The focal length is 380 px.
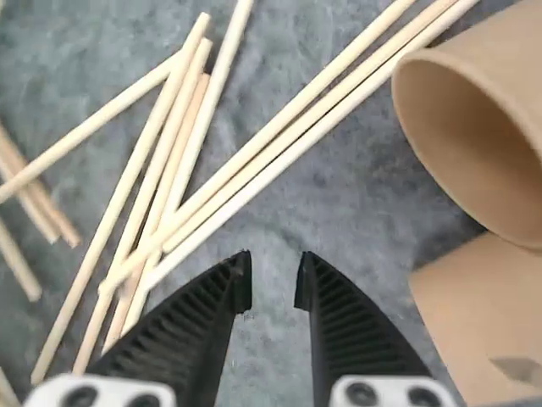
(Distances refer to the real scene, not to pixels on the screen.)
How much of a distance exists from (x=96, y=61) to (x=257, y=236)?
0.101 metres

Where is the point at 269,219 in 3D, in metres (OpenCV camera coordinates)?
(-0.005, 0.007, 0.174)

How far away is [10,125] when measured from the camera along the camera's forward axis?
16.8 cm

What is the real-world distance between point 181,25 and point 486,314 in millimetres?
159

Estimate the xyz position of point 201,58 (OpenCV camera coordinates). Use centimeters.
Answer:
(-3.2, -5.9, 15.6)

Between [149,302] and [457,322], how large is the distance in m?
0.135

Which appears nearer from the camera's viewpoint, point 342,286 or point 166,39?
point 342,286

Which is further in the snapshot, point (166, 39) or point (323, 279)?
point (166, 39)

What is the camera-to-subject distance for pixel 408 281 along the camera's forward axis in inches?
6.42

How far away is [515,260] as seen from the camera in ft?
0.435

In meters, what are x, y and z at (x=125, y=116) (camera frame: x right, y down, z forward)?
(-0.066, -0.037, 0.165)

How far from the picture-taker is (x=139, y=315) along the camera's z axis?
186mm

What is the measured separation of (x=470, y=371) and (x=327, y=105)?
11.2 cm

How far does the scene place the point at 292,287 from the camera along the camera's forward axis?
0.592 ft

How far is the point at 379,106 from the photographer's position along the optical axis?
0.529 ft

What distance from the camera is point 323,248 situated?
17.6 centimetres

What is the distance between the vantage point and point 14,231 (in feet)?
0.583

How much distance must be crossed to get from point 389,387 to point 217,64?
0.133 metres

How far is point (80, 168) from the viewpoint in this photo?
0.170 m

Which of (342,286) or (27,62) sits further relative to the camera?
(27,62)
